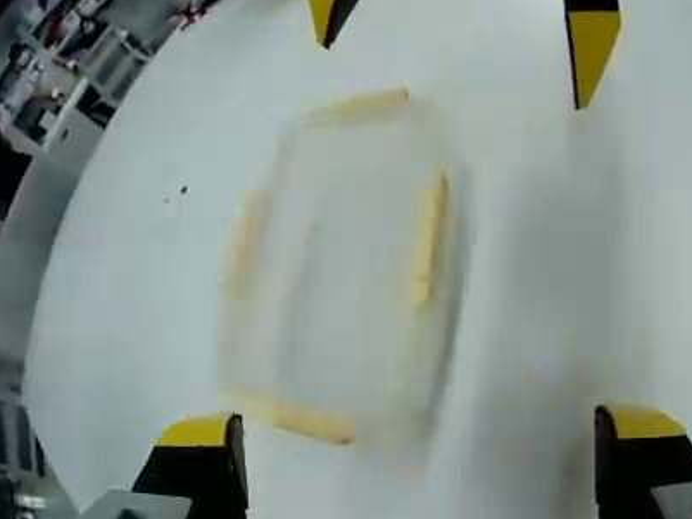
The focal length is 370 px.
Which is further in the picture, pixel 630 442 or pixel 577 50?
pixel 577 50

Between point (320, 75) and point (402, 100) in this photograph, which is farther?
point (320, 75)

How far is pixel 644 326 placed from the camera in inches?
5.81

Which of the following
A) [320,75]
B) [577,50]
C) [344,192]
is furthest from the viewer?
[320,75]

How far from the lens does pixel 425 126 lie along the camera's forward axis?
26.6 centimetres

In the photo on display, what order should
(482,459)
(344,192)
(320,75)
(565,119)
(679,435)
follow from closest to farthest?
1. (679,435)
2. (482,459)
3. (565,119)
4. (344,192)
5. (320,75)

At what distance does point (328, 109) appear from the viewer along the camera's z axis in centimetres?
32.7

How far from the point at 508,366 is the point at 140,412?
0.350m

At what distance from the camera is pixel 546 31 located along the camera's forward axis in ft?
0.809

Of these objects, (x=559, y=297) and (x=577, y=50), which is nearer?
(x=577, y=50)

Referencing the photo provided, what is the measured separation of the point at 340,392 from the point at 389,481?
6.4cm

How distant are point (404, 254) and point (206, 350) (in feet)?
0.617

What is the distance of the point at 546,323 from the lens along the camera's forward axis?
17.8 cm

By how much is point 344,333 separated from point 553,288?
0.132 m

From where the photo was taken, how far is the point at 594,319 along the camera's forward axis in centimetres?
16.4

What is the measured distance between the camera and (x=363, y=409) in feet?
0.691

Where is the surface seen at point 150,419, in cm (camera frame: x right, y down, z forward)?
(-20.2, 15.6, 30.3)

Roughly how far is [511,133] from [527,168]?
32 millimetres

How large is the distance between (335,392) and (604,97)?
11.17 inches

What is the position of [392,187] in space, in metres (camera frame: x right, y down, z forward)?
(0.033, -0.052, 0.259)

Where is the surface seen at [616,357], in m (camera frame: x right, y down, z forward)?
(0.141, 0.055, 0.151)

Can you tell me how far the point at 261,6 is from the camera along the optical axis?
56.6cm

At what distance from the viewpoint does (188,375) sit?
0.294 m
